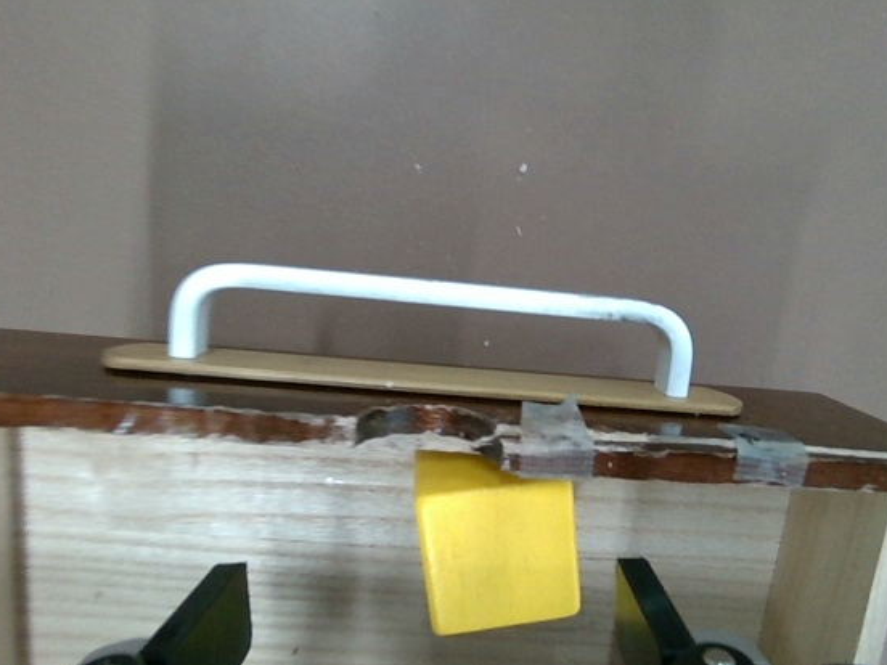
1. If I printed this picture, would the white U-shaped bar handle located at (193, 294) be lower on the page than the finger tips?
No.
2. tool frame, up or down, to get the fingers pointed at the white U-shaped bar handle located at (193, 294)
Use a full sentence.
In gripper coordinates, pointing straight at the white U-shaped bar handle located at (193, 294) requires the gripper to move up.
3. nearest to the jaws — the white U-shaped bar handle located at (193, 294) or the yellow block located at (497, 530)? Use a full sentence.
Of the two candidates, the white U-shaped bar handle located at (193, 294) and the yellow block located at (497, 530), the one nearest the TCP is the yellow block.
